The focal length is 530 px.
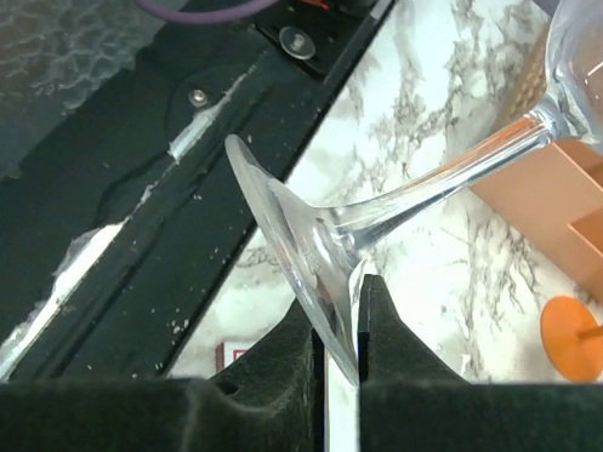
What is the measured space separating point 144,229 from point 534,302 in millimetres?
308

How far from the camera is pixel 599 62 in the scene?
116 millimetres

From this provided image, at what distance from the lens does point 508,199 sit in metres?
0.42

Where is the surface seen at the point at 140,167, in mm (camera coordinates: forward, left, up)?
(331, 95, 35)

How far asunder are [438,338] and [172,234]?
0.637 feet

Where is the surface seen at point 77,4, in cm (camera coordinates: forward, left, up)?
(35.8, 14.4, 14.4)

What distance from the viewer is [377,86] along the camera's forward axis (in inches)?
17.56

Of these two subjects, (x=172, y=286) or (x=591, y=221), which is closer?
(x=172, y=286)

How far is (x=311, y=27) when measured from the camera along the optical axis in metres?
0.43

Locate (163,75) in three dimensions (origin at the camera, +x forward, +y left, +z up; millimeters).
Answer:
(363, 91, 100)

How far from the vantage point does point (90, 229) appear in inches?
12.03

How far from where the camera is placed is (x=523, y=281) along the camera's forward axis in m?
0.42

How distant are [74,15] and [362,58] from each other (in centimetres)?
22.0

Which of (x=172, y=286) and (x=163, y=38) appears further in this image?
(x=163, y=38)

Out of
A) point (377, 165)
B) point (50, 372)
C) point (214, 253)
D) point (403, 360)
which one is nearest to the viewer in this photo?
point (403, 360)

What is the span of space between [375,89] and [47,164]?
256mm

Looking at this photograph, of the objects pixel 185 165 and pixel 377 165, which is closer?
pixel 185 165

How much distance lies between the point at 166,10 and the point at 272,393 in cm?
36.6

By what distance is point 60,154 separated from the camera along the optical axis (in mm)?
316

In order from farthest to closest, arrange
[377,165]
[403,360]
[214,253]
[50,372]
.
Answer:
1. [377,165]
2. [214,253]
3. [50,372]
4. [403,360]

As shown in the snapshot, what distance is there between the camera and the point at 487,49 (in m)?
0.54

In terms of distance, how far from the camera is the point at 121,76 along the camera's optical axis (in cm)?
35.0

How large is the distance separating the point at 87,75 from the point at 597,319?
445 millimetres
